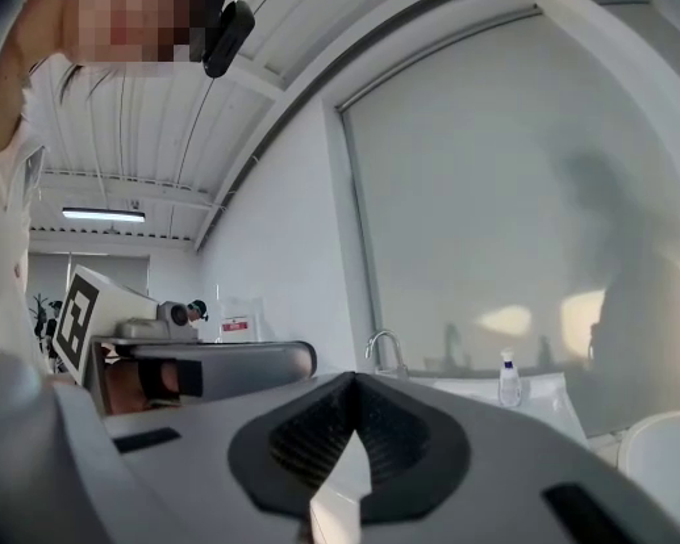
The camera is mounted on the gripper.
(1) Determine whether point column 357, row 201 is positioned at a distance of less than 20 in from the camera.
Solution: no
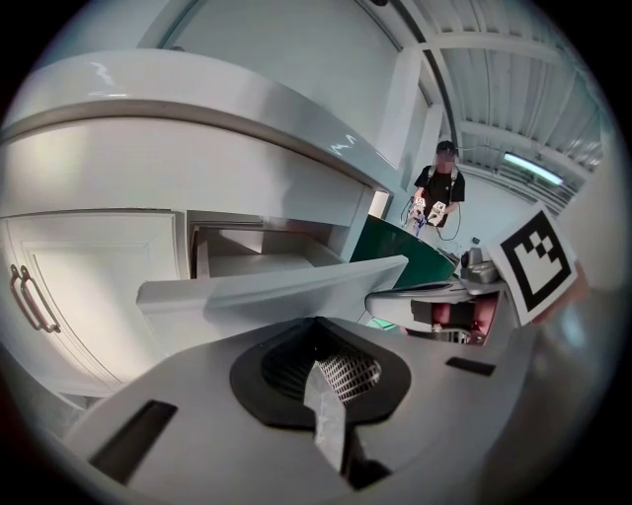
(2) Determine whether point column 214, row 159 is positioned at a distance of less than 2 in from the camera.
Solution: no
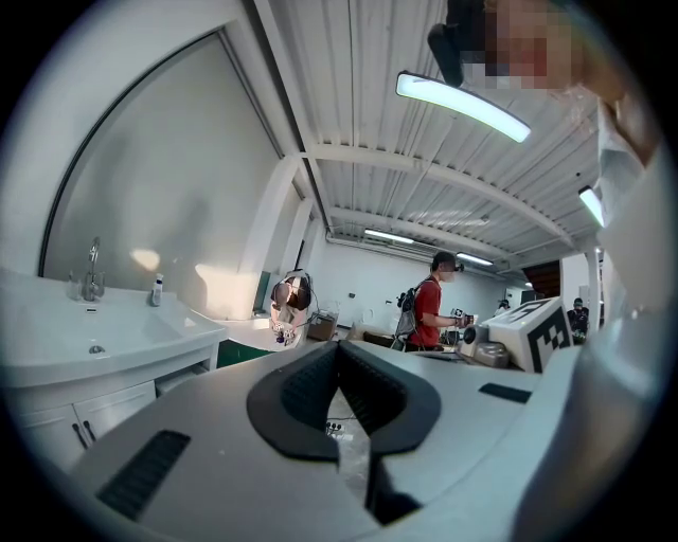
(3) Determine whether point column 328, row 306 is positioned at a distance of less than 78 in from the camera.
Solution: no
